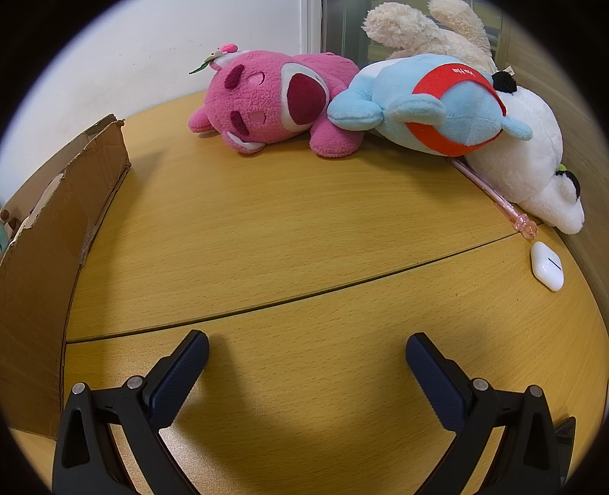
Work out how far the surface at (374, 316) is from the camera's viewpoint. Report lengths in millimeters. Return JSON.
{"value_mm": 119}
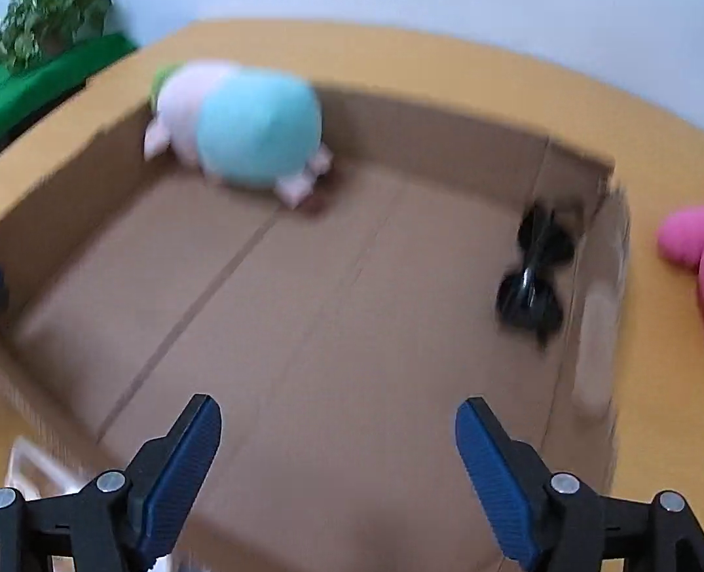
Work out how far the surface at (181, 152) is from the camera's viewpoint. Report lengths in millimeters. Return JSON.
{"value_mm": 359}
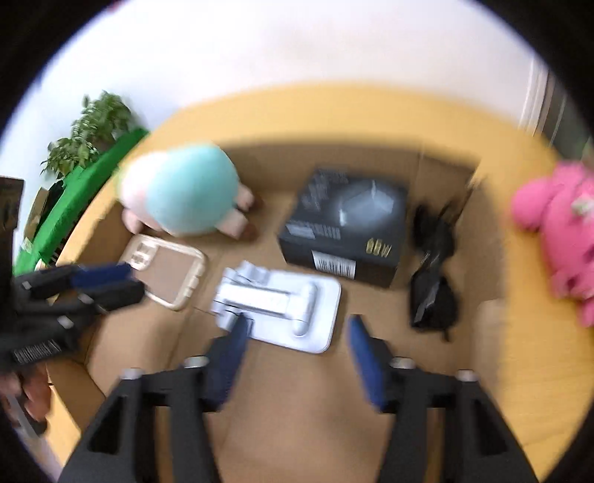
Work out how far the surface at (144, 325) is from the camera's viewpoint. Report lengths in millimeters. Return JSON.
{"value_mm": 212}
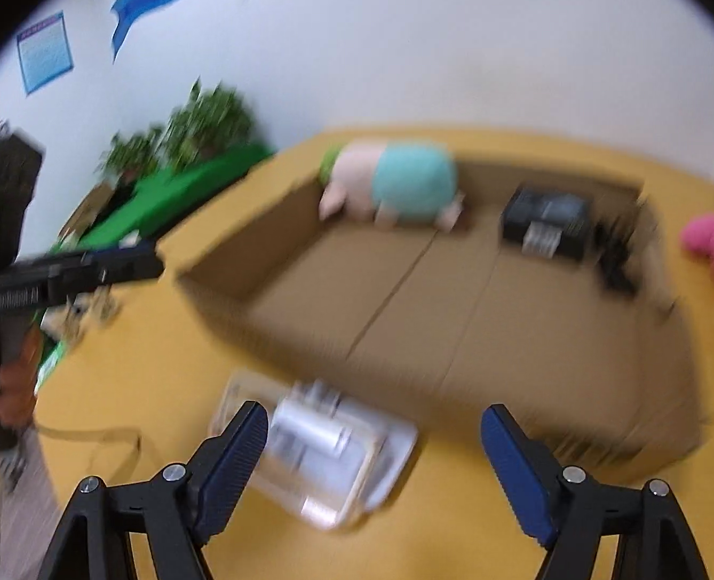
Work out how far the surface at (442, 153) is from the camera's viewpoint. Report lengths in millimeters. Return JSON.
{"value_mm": 366}
